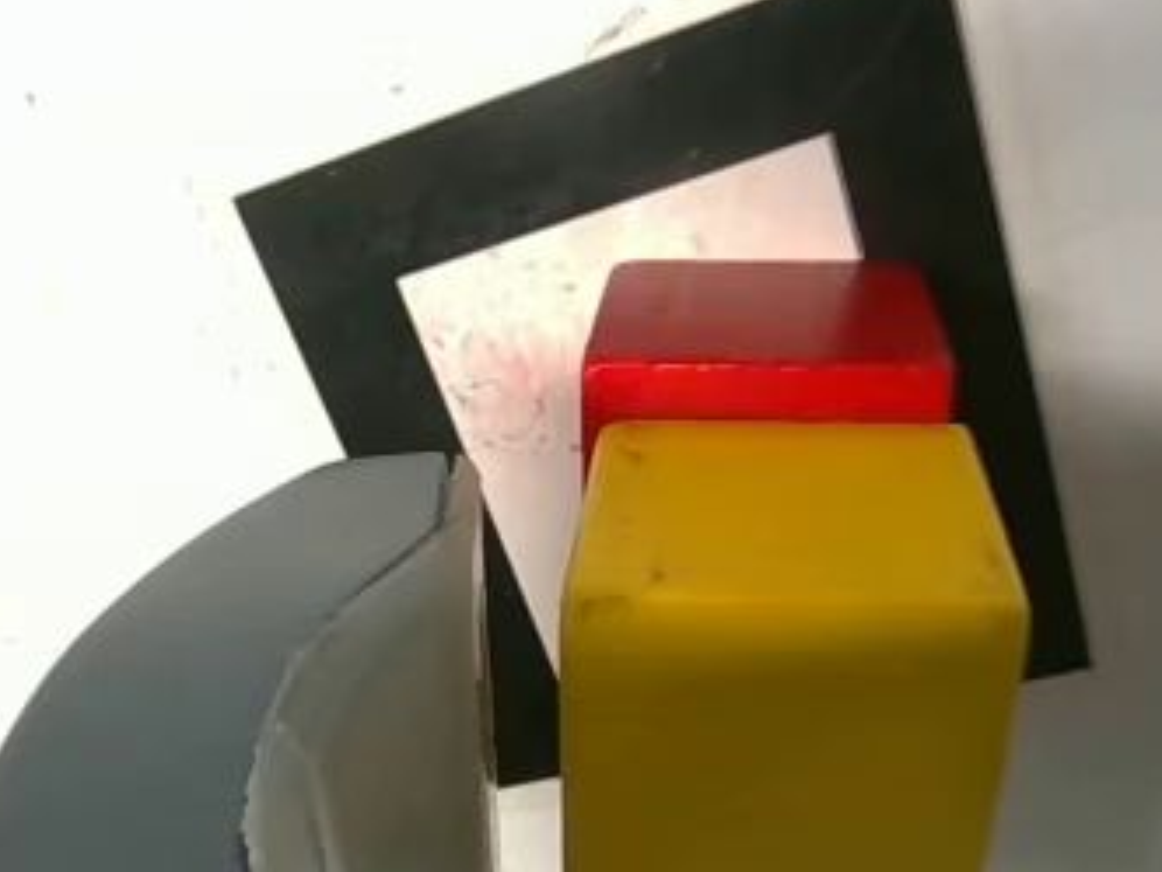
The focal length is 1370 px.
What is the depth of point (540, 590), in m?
0.21
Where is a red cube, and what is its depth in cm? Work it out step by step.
Position in the image: (694, 341)
Edge pixels: (582, 370), (935, 322)
Apparent size = sqrt((935 - 582)^2 + (370 - 322)^2) = 356 px
Actual size ≈ 4.2 cm
Depth = focal length * actual size / apparent size = 1370 * 4.2 / 356 = 16.2 cm
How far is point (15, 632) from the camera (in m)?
0.24
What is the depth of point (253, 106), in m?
0.18
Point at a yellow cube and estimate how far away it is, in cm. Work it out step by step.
Position in the image: (796, 597)
Edge pixels: (565, 660), (1012, 692)
Apparent size = sqrt((1012 - 565)^2 + (692 - 660)^2) = 448 px
Actual size ≈ 3.9 cm
Depth = focal length * actual size / apparent size = 1370 * 3.9 / 448 = 11.9 cm
